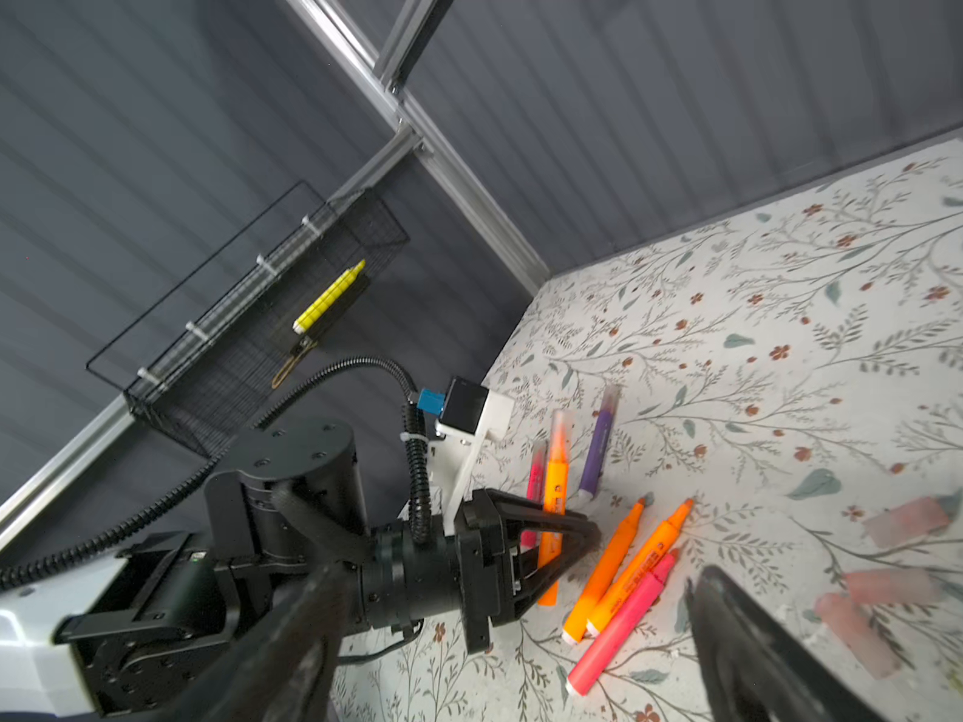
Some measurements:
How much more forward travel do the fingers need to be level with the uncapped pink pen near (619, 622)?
122mm.

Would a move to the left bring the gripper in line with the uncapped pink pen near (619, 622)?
nope

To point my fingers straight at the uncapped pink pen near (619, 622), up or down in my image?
Down in the wrist-cam view.

